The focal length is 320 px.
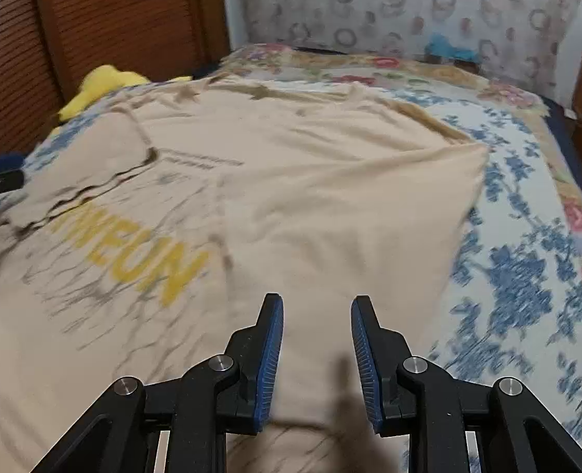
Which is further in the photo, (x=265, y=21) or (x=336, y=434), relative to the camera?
(x=265, y=21)

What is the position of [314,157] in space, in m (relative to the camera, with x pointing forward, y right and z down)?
(0.258, 0.019, -0.065)

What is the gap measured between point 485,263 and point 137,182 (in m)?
0.286

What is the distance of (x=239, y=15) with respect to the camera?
192.4cm

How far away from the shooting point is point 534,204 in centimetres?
19.8

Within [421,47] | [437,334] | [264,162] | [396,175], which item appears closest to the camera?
[437,334]

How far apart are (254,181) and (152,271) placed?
0.103 meters

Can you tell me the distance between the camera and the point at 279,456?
0.375ft

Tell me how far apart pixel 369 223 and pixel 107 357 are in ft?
0.600

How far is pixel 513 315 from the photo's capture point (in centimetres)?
14.5

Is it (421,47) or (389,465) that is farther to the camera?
(421,47)

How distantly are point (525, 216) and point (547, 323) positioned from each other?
0.090 m

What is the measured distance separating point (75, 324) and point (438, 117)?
0.369m

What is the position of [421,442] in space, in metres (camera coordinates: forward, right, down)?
(0.052, 0.026, 0.043)

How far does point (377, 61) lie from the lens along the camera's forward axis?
3.911 feet

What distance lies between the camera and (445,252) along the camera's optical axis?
0.585 ft

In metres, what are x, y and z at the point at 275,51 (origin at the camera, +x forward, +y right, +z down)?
(1.291, -0.082, -0.845)

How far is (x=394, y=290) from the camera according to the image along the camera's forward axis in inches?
6.59

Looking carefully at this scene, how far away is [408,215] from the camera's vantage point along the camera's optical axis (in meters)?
0.202

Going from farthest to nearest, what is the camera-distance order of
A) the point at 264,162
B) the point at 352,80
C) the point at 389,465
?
the point at 352,80, the point at 264,162, the point at 389,465

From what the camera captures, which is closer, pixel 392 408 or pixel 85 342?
pixel 392 408

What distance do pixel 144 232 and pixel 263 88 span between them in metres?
0.234

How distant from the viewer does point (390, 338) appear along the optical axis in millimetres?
91
